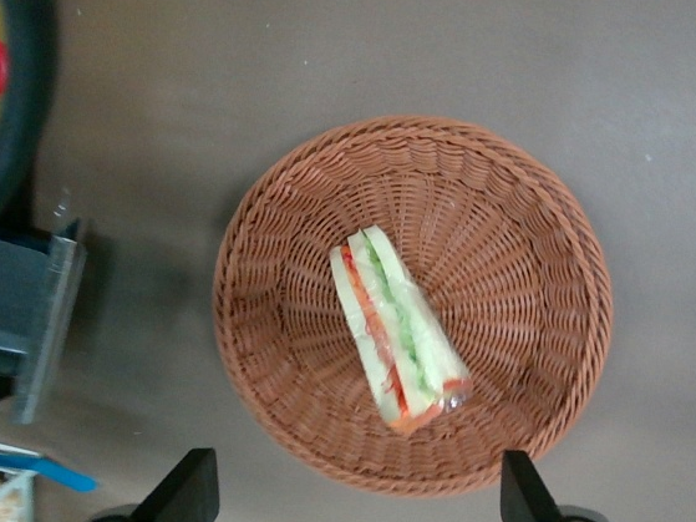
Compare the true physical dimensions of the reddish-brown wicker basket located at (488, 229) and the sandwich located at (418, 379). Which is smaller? the sandwich
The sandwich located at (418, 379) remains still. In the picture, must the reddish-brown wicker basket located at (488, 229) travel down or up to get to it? down
